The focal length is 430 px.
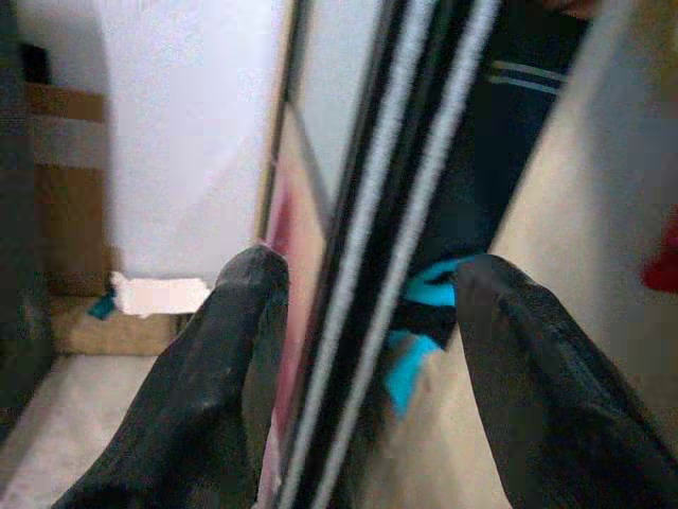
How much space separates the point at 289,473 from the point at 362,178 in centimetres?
34.4

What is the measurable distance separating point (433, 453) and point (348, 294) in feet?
0.855

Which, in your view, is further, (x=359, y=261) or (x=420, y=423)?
(x=420, y=423)

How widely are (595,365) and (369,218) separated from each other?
0.260 metres

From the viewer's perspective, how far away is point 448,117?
27.8cm

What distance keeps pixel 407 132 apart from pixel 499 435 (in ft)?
0.787

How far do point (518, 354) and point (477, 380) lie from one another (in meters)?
0.023

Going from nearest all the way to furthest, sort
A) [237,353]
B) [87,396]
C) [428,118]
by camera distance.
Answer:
[237,353]
[428,118]
[87,396]

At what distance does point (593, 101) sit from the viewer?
1.017 ft

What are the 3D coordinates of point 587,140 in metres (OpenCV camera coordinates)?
(0.186, -0.082, 0.324)

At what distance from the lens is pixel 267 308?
0.071m

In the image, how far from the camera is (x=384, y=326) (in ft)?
1.197

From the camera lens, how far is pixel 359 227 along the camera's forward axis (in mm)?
323

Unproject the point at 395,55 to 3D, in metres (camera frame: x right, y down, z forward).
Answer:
(0.035, -0.122, 0.272)

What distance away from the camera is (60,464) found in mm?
852

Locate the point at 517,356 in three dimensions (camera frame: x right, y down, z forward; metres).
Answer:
(0.028, 0.017, 0.069)

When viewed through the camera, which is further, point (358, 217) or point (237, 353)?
point (358, 217)

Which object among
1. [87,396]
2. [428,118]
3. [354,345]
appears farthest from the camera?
[87,396]

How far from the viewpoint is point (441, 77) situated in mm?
270

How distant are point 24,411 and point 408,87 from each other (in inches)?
42.24

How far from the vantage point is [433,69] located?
26.9 cm

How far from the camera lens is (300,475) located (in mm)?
475

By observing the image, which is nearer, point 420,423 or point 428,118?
point 428,118
